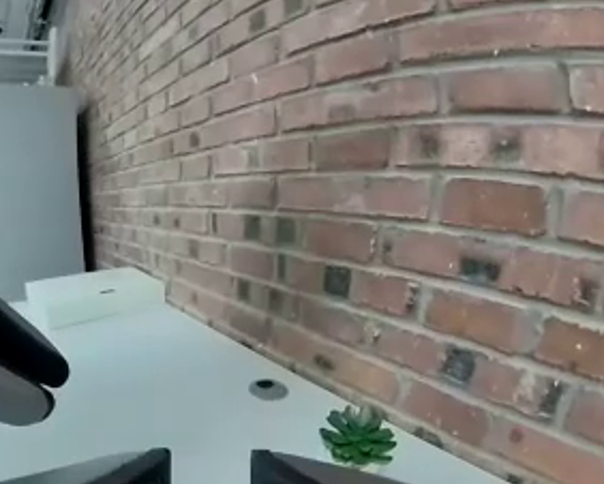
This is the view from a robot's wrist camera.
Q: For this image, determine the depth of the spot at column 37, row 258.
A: 39.7 inches
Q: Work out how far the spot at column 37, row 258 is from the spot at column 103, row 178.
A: 16.9 inches
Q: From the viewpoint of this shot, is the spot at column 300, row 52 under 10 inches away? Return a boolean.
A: false
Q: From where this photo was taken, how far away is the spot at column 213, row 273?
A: 25.9 inches
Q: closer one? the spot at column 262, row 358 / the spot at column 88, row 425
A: the spot at column 88, row 425
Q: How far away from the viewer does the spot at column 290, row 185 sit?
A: 19.9 inches
